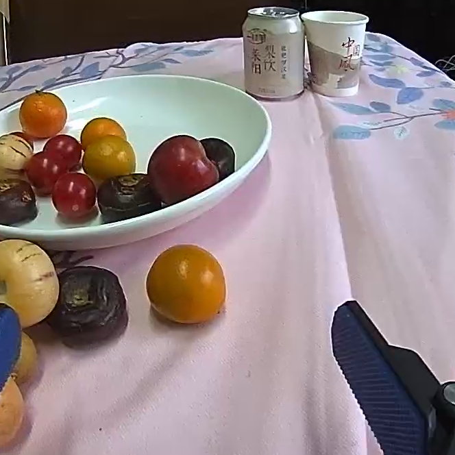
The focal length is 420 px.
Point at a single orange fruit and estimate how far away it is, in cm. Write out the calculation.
Location: (186, 284)
Opposite edges: (186, 244), (186, 324)
Apparent size = 324 - 244 = 80 px
Physical size ≈ 3.8 cm
Distance = focal length * physical size / apparent size = 420 * 3.8 / 80 = 19.9 cm
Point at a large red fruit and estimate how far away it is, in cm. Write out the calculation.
Location: (182, 168)
Opposite edges: (150, 182), (206, 154)
Apparent size = sqrt((206 - 150)^2 + (182 - 154)^2) = 63 px
Physical size ≈ 3.6 cm
Distance = focal length * physical size / apparent size = 420 * 3.6 / 63 = 24.0 cm
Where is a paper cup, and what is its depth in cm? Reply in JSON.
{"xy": [336, 52], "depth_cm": 39.4}
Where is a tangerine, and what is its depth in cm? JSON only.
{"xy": [43, 113], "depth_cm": 36.4}
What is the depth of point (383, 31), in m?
0.991
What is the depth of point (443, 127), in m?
0.319
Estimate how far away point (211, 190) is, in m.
0.231
